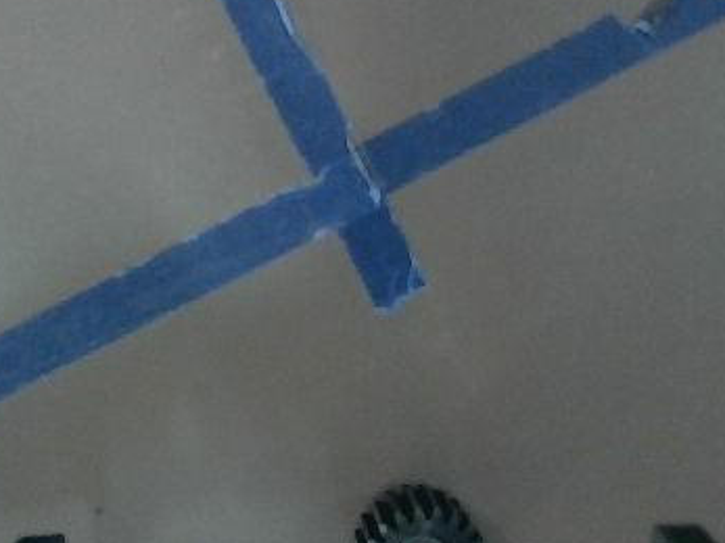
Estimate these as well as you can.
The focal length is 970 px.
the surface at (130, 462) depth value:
16.6 cm.
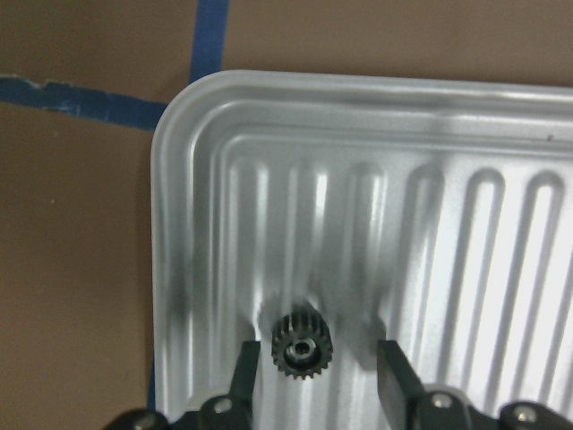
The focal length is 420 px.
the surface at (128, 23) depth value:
13.6 cm.
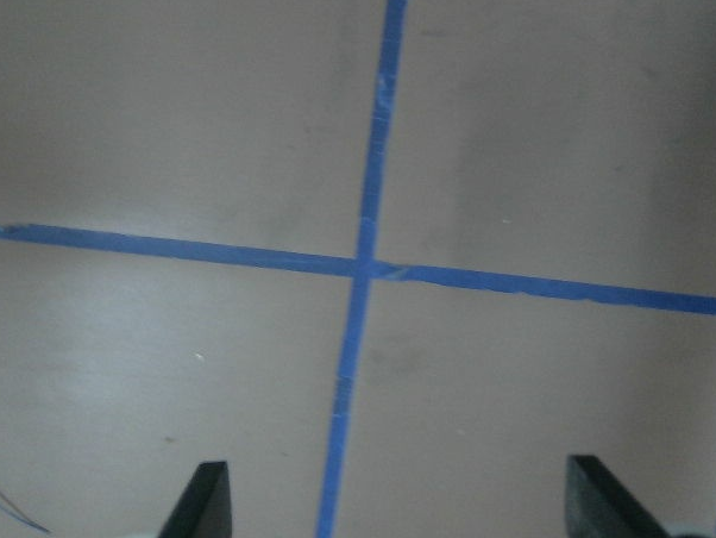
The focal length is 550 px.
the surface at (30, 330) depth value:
29.5 cm.
